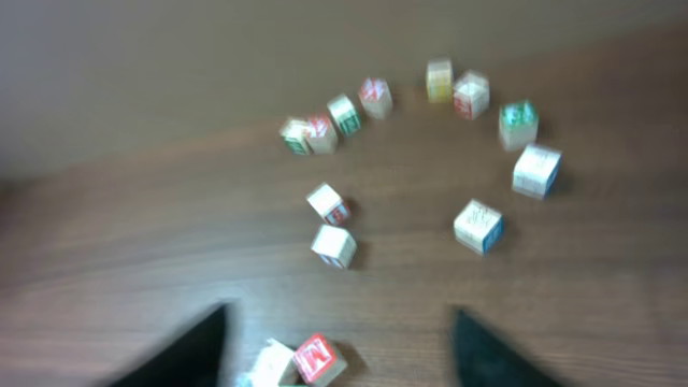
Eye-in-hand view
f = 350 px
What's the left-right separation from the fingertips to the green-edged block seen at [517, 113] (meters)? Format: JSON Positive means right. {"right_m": 0.182}
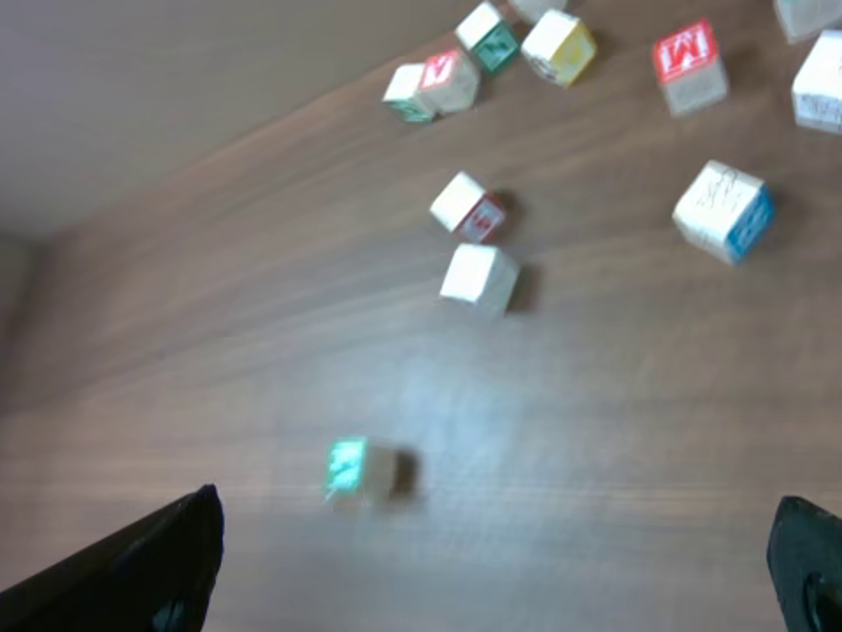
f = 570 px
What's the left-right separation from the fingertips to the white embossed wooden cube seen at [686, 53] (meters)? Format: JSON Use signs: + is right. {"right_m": 0.101}
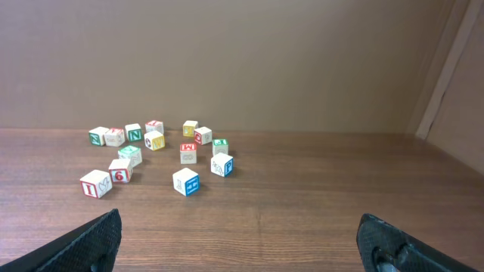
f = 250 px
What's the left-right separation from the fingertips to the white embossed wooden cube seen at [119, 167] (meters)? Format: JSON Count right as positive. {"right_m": -0.205}
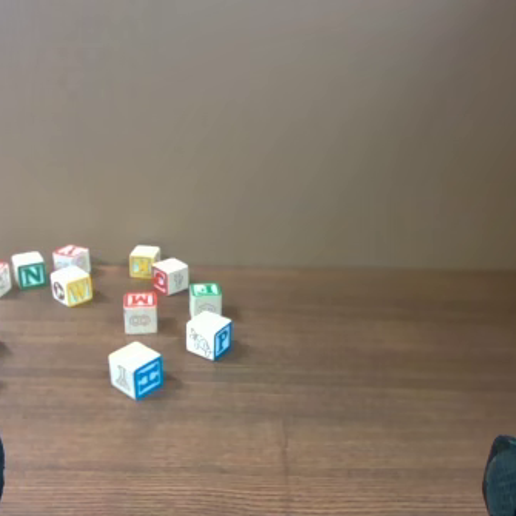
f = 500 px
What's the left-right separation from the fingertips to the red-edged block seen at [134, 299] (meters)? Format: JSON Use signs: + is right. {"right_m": -0.109}
